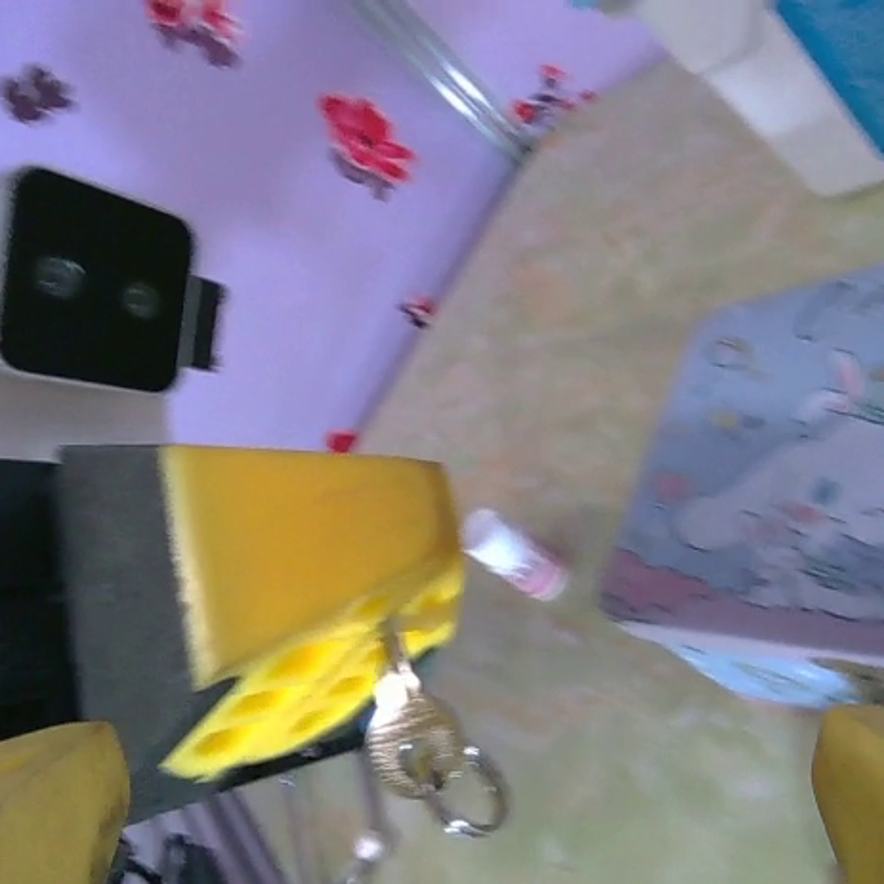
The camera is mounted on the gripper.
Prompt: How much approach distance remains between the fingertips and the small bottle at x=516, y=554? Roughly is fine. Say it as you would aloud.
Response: twenty-five centimetres

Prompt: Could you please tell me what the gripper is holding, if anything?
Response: Nothing; it looks empty.

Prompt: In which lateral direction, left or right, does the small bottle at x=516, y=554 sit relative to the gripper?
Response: right

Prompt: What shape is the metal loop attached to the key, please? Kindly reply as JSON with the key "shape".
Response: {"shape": "ring"}

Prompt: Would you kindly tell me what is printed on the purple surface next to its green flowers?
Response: The flowers on the purple surface are red and dark purple rather than green.

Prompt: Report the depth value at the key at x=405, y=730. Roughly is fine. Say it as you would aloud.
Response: eleven centimetres

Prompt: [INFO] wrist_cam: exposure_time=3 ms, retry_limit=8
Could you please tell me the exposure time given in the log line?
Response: The exposure time in the log line is 3 ms.

